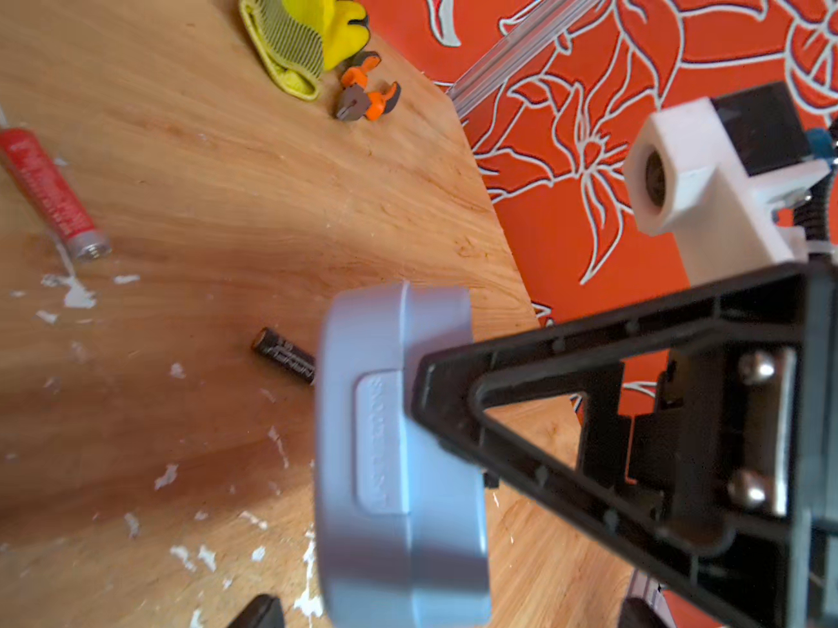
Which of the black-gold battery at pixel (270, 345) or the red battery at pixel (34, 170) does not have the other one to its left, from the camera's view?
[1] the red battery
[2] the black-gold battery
[1] the red battery
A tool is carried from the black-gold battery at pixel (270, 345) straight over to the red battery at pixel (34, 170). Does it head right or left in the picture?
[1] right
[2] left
[2] left
